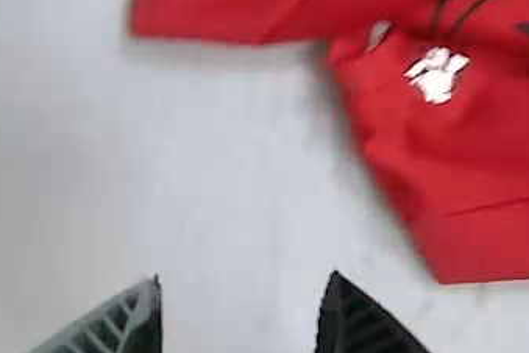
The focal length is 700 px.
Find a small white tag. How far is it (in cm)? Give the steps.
Location: (431, 75)
Endpoints: (421, 91), (457, 54)
Apparent size = sqrt((457 - 421)**2 + (91 - 54)**2) = 52 px
Physical size ~ 1.9 cm
Distance = focal length * physical size / apparent size = 700 * 1.9 / 52 = 25.6 cm
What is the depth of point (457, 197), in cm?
25.8
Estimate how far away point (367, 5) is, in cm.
27.0
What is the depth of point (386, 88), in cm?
27.3
